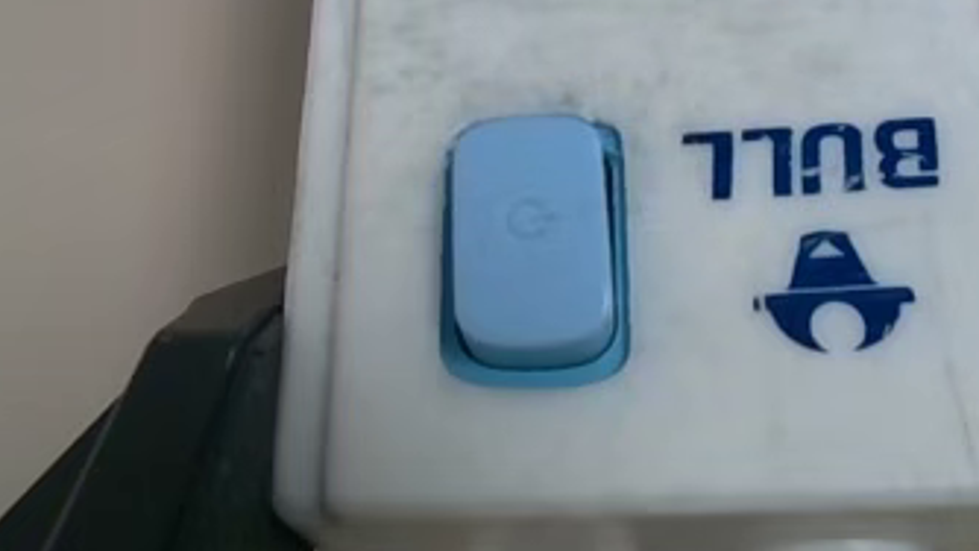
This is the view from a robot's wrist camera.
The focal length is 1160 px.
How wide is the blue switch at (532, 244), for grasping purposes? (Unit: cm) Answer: Approximately 1.2 cm
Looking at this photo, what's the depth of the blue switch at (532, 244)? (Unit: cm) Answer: Approximately 7.8 cm
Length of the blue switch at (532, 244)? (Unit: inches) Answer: Approximately 0.7 in
